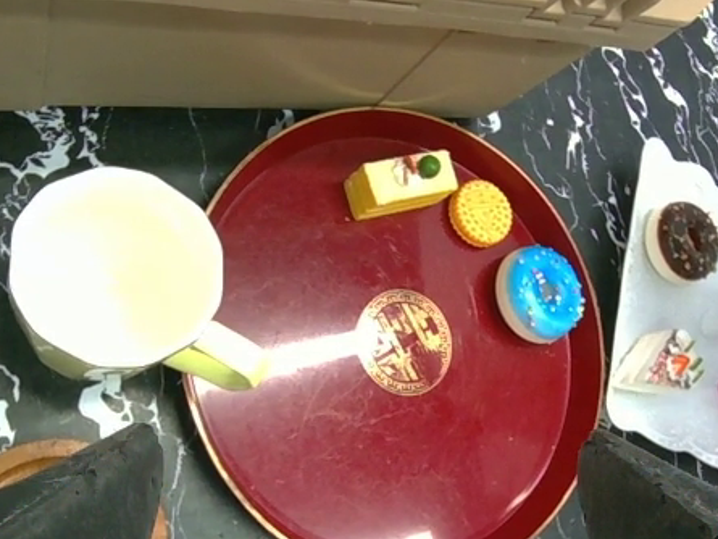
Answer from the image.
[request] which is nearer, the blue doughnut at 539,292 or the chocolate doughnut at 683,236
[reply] the blue doughnut
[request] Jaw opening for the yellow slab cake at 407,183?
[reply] approx. 0.033 metres
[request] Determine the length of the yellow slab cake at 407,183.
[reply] approx. 0.070 metres
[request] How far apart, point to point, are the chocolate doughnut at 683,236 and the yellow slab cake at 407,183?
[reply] approx. 0.257 metres
